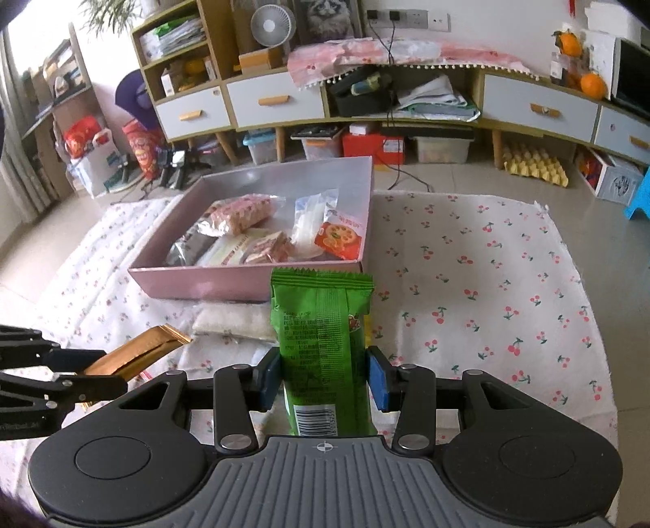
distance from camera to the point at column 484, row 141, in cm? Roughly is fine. around 104 cm
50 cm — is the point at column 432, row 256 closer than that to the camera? yep
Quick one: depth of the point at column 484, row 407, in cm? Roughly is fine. around 6 cm
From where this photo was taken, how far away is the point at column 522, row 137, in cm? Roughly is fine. around 99 cm
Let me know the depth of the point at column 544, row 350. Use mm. around 206 mm
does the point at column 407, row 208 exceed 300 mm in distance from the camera yep
